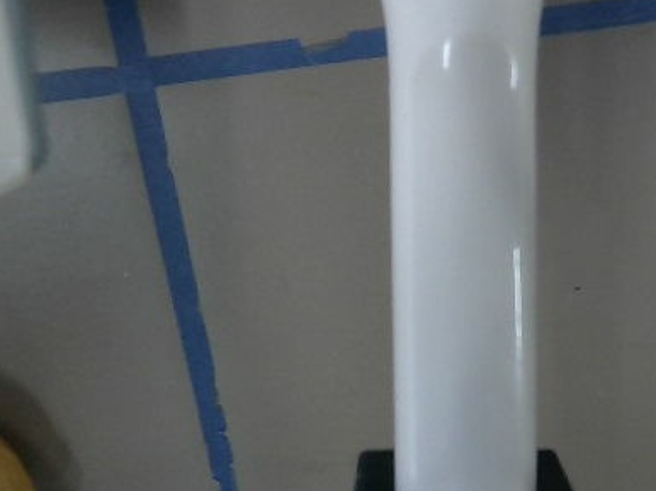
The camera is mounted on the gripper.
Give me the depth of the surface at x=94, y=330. Roughly 30.6 centimeters
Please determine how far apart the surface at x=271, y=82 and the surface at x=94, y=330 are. Roughly 11.6 centimeters
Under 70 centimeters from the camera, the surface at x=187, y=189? Yes
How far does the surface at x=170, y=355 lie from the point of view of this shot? Roughly 31.3 centimeters
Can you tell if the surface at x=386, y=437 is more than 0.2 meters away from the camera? Yes
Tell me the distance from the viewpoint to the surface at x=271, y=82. Roughly 26.8 centimeters
